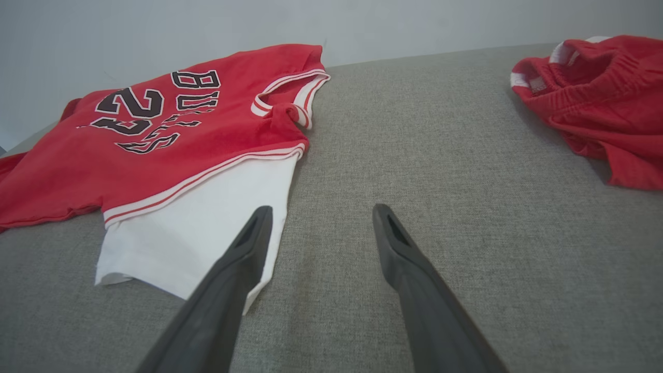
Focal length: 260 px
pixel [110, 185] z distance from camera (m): 0.221
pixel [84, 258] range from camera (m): 0.186
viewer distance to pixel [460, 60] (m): 0.305
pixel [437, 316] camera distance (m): 0.065
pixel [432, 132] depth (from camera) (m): 0.205
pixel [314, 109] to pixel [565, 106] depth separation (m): 0.110
